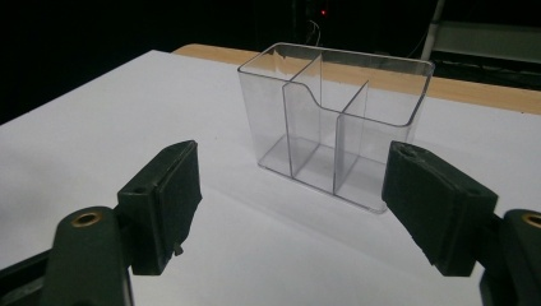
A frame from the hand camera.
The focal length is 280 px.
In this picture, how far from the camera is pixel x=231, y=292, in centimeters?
18.8
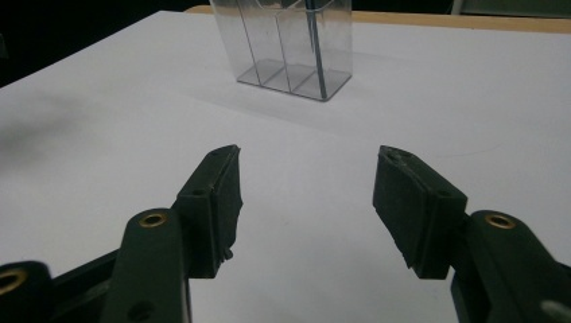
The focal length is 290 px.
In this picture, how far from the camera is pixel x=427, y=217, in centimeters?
7.5
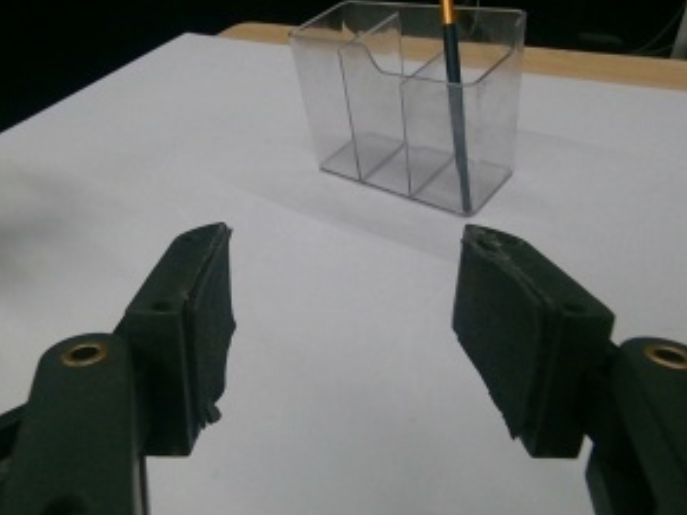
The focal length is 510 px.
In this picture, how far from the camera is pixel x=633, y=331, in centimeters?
24.3
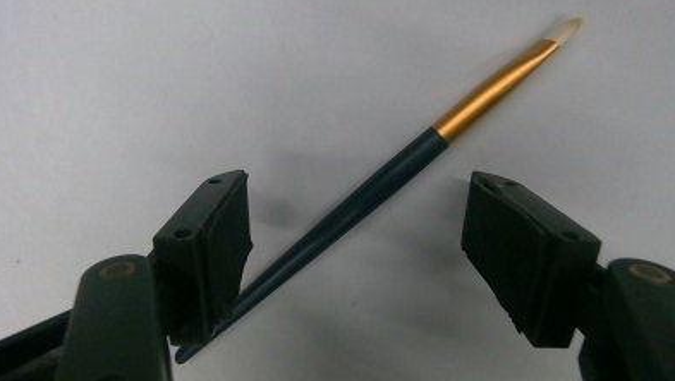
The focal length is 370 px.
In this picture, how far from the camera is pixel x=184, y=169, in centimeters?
11.7
